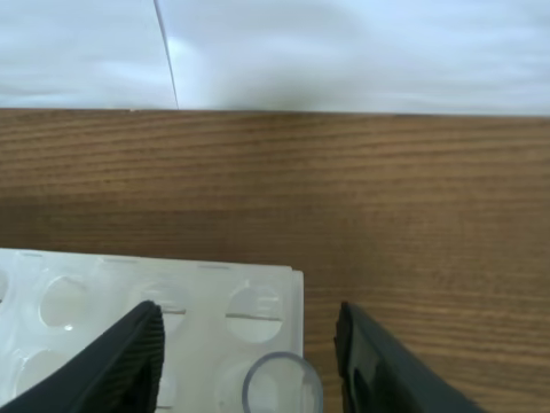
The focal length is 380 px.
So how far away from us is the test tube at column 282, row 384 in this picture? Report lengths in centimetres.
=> 11.4
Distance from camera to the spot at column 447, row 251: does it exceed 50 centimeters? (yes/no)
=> No
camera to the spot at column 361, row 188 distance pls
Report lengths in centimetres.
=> 25.1
